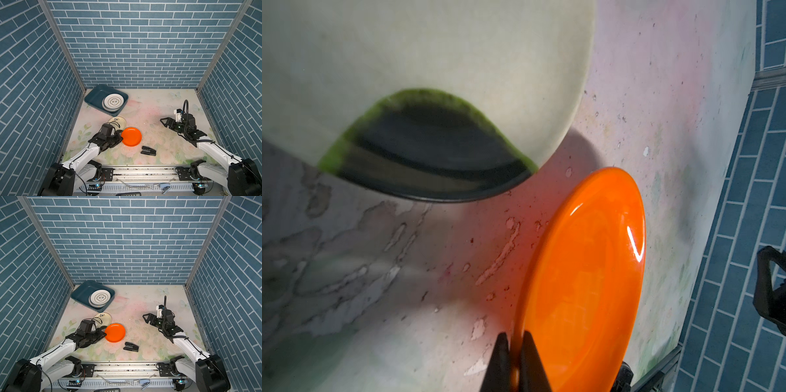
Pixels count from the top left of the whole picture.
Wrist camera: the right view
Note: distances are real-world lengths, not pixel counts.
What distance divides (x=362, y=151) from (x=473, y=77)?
53mm

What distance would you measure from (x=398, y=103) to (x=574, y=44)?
9.3 cm

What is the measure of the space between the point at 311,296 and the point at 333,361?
26 millimetres

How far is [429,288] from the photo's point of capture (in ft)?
0.31

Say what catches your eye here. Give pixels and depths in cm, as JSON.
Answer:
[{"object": "orange plate", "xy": [580, 288], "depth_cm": 14.0}, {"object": "black plate", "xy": [427, 160], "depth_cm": 7.9}]

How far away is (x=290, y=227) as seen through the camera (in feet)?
0.21

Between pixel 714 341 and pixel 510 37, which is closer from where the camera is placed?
pixel 510 37

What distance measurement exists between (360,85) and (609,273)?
0.554ft

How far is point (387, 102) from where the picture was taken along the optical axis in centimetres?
7.4

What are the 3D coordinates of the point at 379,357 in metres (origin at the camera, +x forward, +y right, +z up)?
(0.083, -0.060, -0.063)

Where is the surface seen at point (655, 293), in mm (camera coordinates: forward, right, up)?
(358, 214, -150)

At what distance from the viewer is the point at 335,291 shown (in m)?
0.07

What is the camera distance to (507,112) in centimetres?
10.9

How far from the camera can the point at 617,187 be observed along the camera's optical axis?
0.424 ft

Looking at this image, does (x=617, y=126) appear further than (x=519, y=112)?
Yes

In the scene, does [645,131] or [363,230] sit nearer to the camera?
[363,230]

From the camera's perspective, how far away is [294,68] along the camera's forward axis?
0.06 metres

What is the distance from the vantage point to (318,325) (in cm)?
6.9
